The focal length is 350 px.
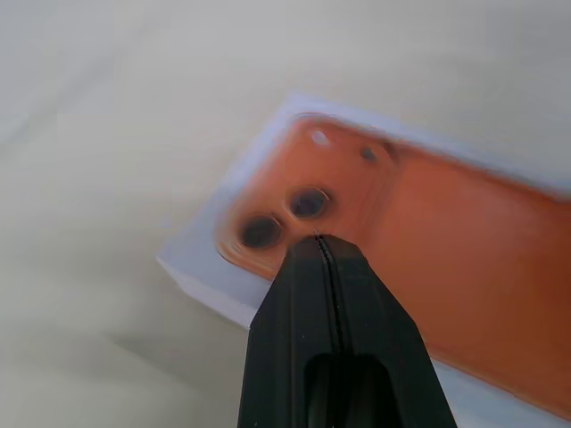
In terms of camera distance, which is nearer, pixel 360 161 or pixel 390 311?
pixel 390 311

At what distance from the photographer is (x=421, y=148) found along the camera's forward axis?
4.89 inches

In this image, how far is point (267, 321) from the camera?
2.58 inches

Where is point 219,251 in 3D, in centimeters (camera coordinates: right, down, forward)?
(-2.0, 1.1, 10.7)

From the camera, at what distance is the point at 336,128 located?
0.416 feet

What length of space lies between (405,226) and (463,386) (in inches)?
1.84

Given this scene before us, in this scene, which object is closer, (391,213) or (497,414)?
(497,414)

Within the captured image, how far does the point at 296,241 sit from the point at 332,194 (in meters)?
0.022

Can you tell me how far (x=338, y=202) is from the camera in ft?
0.379

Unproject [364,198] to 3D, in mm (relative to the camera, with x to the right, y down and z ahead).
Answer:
(26, -6, 116)

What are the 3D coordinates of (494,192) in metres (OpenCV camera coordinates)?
(0.068, -0.008, 0.114)

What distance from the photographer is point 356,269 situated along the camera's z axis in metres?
0.073

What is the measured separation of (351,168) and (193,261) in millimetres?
61

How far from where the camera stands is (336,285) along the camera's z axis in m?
0.068

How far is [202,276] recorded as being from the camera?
102 millimetres

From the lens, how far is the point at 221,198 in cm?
11.8

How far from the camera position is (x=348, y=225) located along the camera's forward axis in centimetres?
11.0

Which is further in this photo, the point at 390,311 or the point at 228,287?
the point at 228,287

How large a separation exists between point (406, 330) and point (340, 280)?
0.015 metres

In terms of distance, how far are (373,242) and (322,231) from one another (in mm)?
16

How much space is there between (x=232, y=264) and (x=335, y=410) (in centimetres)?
5.4
